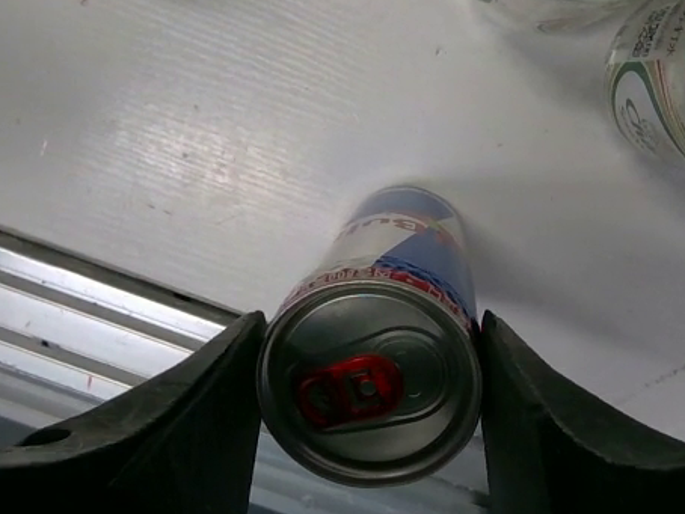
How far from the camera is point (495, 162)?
24.4 cm

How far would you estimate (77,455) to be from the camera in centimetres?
6.8

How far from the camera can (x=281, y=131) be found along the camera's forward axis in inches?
10.04

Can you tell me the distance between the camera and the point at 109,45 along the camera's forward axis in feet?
0.844

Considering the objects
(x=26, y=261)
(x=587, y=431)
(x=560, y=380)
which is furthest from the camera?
(x=26, y=261)

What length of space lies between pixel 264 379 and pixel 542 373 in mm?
59

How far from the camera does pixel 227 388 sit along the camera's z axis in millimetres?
112

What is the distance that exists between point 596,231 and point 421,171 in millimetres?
79

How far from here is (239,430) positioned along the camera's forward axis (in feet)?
0.395

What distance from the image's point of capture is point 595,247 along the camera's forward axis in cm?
24.7

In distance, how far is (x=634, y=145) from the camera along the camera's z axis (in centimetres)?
22.1

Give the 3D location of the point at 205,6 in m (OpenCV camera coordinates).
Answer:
(-0.055, -0.102, 0.246)

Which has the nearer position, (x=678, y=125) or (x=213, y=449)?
(x=213, y=449)

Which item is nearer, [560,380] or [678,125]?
[560,380]

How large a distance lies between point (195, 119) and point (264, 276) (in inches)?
2.93

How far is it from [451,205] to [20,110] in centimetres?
19.4

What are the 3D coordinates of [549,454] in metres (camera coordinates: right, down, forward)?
(0.026, 0.025, 0.073)
